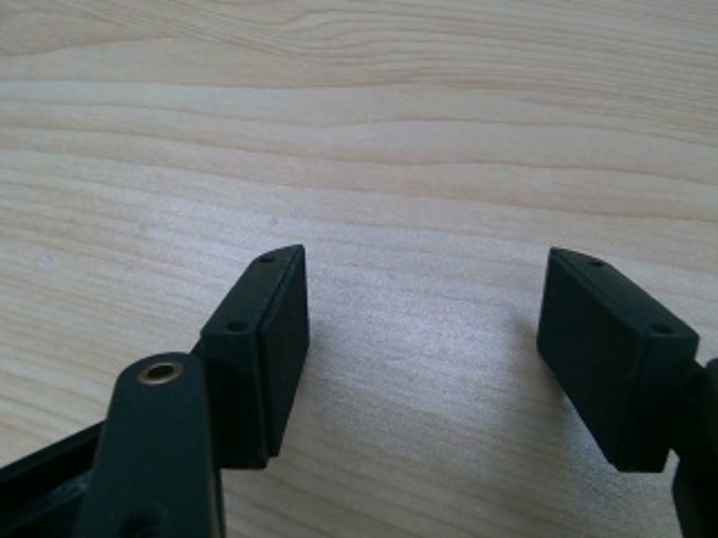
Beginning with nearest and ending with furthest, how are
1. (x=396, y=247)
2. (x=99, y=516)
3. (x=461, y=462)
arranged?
(x=99, y=516) < (x=461, y=462) < (x=396, y=247)

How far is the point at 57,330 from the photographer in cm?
11.9

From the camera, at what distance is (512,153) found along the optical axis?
140 mm

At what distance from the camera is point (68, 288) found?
4.91 inches

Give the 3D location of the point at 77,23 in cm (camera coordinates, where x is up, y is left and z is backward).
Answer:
(8.6, 9.8, -17.4)

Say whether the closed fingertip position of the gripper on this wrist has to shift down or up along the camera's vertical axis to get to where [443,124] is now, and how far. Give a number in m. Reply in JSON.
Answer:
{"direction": "up", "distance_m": 0.050}

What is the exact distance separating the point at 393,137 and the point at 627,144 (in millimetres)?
69

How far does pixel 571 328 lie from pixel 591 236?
0.171ft

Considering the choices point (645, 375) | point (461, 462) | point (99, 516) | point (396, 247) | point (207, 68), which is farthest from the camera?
point (207, 68)

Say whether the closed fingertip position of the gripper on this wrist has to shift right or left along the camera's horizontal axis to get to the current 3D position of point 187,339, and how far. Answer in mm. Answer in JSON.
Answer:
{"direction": "left", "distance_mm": 55}

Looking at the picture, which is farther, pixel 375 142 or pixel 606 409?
pixel 375 142

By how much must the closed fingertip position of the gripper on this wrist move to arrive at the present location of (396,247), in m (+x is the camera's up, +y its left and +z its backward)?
(0.012, 0.005, -0.014)

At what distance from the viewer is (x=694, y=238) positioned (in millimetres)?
124

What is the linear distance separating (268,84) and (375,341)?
9.3cm

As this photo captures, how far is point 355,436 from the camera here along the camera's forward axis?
0.104 m

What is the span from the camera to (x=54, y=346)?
0.385 ft

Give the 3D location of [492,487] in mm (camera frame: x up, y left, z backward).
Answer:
(-45, -27, -98)

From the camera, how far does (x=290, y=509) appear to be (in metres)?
0.098

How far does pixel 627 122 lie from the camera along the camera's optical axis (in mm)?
144

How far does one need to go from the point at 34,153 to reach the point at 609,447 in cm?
16.3

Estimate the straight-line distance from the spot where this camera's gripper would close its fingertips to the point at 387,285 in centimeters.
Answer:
1.2

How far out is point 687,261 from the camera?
4.75 inches

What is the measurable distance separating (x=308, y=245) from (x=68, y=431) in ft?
0.221

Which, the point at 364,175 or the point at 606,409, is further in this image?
the point at 364,175

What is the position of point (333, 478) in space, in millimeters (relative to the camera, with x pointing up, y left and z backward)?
(-43, 5, -100)

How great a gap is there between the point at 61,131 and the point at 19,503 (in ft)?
0.402

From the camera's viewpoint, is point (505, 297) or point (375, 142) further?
point (375, 142)
